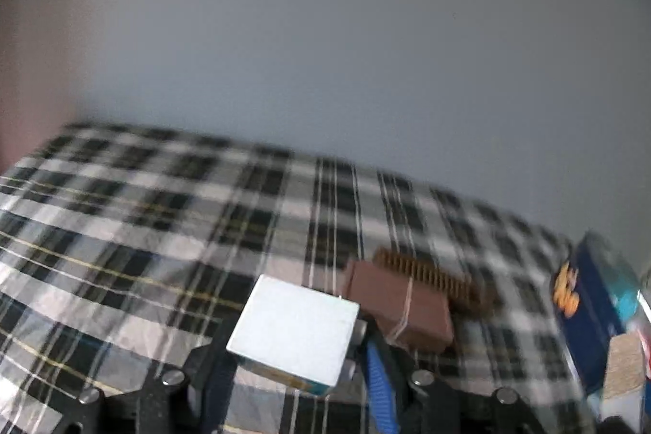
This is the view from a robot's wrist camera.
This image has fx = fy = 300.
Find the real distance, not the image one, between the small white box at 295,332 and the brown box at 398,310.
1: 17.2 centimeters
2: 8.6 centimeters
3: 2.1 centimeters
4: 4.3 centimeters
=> 2: 8.6 centimeters
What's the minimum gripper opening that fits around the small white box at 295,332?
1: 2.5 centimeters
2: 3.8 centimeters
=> 2: 3.8 centimeters
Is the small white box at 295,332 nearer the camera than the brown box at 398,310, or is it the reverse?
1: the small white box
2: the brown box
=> 1: the small white box
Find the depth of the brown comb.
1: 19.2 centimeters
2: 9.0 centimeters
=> 1: 19.2 centimeters
